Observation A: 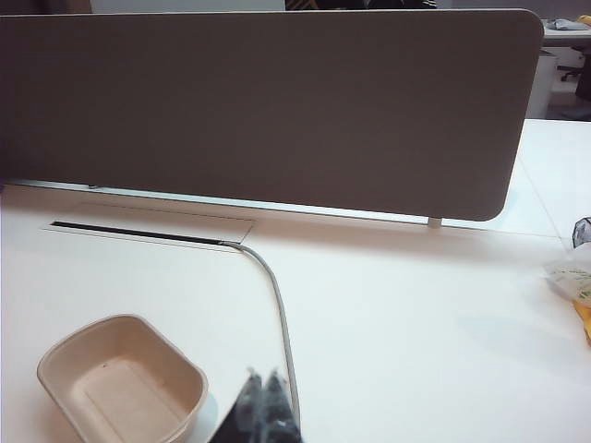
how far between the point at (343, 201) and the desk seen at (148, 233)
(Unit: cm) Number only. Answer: 34.9
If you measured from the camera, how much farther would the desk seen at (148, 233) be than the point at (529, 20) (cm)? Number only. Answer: 22.7
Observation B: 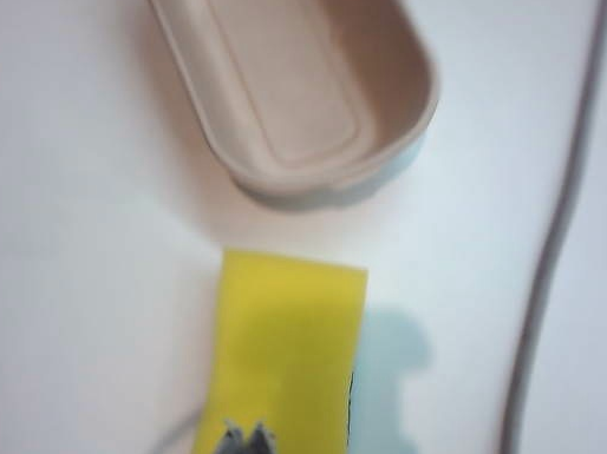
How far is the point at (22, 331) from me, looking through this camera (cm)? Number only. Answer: 27.7
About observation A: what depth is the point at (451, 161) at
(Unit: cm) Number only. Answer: 64.1
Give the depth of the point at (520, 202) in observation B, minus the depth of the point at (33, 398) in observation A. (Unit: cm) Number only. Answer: -16.3
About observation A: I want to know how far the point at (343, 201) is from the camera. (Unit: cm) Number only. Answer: 73.1
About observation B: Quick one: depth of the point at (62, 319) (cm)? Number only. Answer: 27.8
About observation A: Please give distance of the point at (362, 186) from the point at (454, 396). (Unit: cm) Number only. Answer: 36.3
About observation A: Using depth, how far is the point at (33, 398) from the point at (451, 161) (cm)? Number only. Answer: 61.8
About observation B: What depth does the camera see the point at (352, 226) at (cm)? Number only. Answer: 28.8
